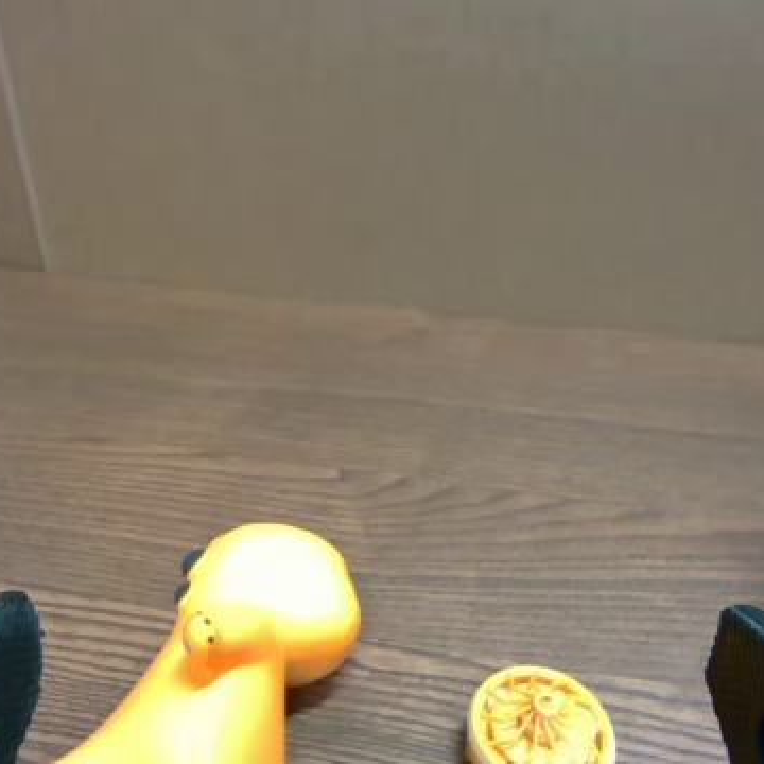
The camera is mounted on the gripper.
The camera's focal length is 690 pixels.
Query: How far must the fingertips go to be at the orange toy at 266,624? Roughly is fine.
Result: 0.15 meters
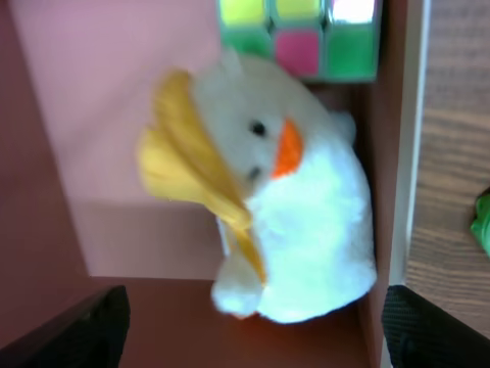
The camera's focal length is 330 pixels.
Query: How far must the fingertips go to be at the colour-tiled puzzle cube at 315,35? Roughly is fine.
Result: 0.09 meters
